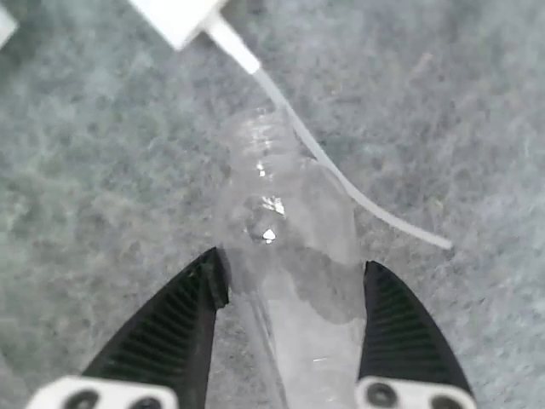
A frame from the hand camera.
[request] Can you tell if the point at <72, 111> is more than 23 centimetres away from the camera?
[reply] No
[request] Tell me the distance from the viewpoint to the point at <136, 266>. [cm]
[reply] 13.2 centimetres
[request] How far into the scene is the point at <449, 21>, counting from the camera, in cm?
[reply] 12.7 centimetres
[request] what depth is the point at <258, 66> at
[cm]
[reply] 11.7 centimetres
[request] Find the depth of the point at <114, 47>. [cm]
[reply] 11.0 centimetres
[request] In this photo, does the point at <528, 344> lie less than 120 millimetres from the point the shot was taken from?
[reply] No
